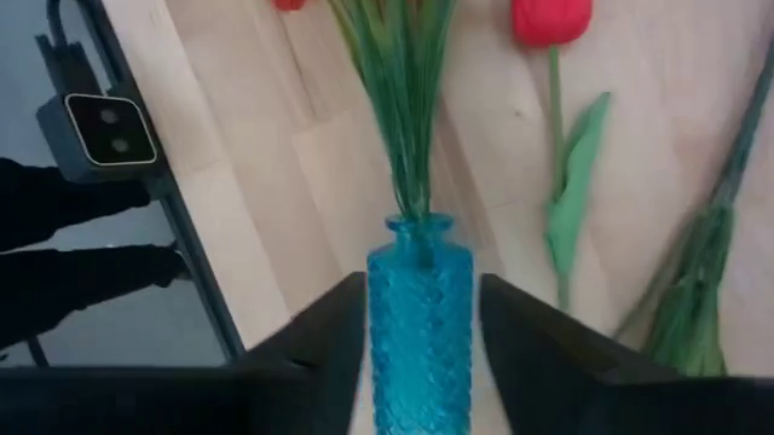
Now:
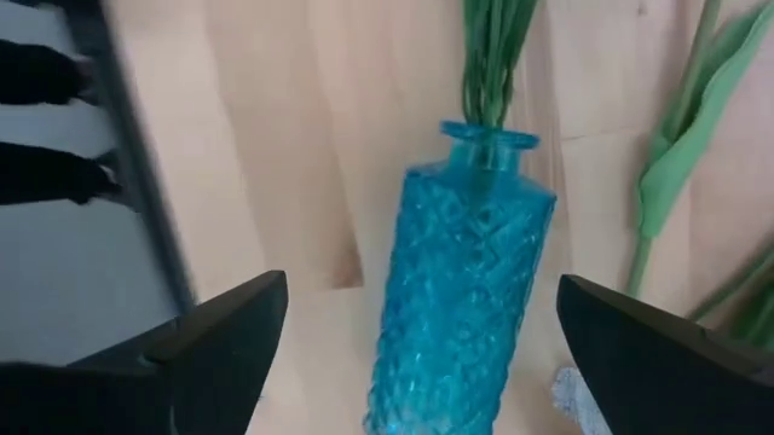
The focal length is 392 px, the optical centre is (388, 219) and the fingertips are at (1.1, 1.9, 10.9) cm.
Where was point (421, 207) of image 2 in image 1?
[382, 271]
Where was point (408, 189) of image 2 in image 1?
[371, 262]
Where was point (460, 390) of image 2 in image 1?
[438, 394]
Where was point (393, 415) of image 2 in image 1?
[396, 425]
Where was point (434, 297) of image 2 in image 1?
[405, 330]
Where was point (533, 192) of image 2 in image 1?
[459, 251]
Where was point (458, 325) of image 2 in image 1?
[426, 345]
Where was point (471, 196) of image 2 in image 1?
[415, 260]
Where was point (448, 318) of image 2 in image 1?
[417, 342]
